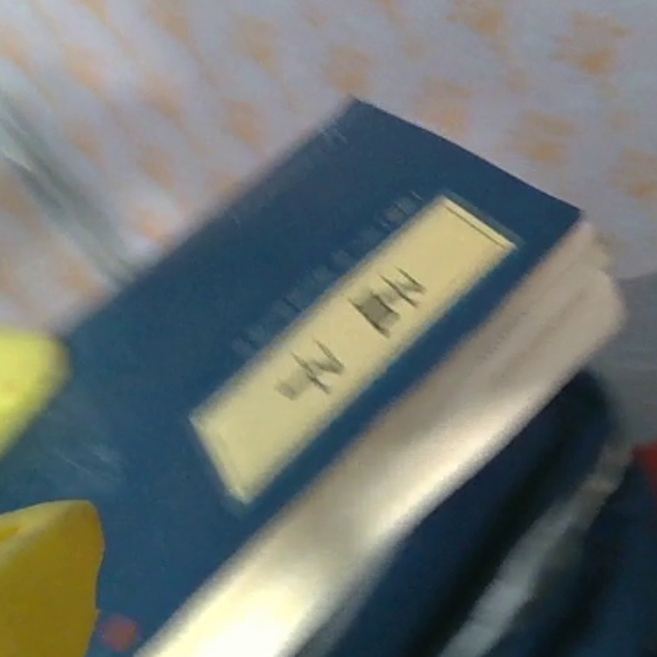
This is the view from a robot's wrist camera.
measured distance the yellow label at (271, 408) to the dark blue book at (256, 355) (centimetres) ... 2
